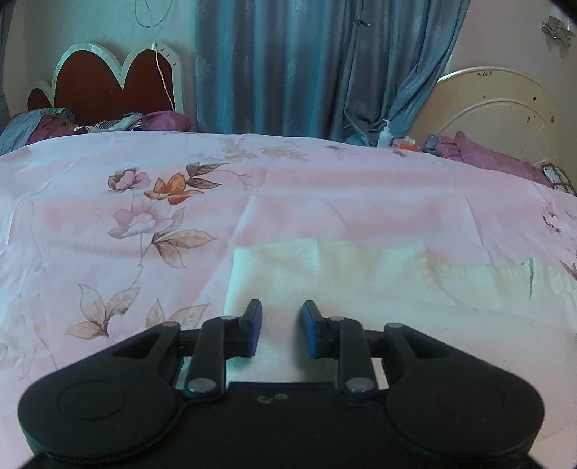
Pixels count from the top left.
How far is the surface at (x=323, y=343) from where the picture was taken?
about 10.3 cm

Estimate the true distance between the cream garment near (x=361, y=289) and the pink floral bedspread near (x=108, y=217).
about 22.1 cm

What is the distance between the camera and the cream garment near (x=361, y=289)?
about 17.3 cm

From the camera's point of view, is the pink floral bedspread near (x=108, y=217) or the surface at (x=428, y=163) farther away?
the surface at (x=428, y=163)

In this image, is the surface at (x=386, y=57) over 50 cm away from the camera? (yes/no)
yes

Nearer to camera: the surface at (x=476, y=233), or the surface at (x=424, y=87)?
the surface at (x=476, y=233)

